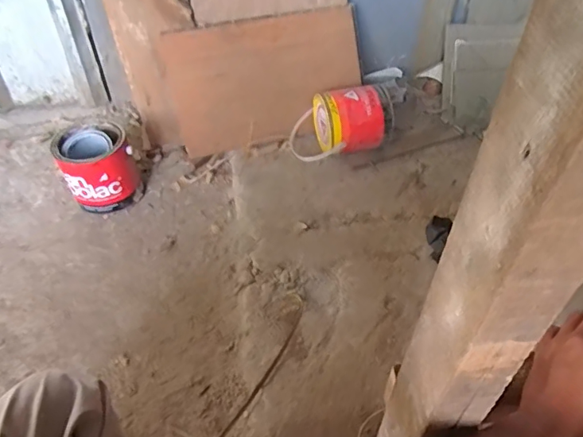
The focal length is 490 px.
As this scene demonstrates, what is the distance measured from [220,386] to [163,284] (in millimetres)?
266

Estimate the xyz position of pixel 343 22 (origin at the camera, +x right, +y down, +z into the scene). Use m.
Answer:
(0.125, -0.470, 1.178)

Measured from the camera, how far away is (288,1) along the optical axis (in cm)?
119.0

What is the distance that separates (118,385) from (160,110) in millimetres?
662

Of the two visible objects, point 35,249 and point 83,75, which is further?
point 83,75

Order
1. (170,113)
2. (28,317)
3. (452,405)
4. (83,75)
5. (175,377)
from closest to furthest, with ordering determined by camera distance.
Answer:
1. (452,405)
2. (175,377)
3. (28,317)
4. (170,113)
5. (83,75)

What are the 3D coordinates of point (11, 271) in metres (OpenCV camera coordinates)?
(-0.570, 0.108, 1.059)

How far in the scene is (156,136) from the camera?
1.28 m

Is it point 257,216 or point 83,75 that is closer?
point 257,216

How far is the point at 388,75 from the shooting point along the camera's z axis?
139.2 centimetres

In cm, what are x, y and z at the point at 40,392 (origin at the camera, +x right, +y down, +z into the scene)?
(-27.9, 19.4, 57.5)

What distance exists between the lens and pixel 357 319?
0.92m

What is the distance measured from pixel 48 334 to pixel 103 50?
81.3cm

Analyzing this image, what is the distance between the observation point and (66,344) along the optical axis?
0.94 metres

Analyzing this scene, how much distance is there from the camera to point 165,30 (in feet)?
3.77

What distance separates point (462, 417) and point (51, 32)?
1391 millimetres

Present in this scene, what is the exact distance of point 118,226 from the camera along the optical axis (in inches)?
44.49

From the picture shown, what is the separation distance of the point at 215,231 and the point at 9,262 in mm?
425

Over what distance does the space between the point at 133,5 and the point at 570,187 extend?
110.3 centimetres

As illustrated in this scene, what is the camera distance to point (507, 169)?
0.20 m

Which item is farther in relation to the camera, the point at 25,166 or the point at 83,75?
the point at 83,75

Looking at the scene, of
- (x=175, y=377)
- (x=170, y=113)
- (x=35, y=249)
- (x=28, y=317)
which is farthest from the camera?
(x=170, y=113)

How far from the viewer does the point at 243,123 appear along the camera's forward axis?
4.113 feet
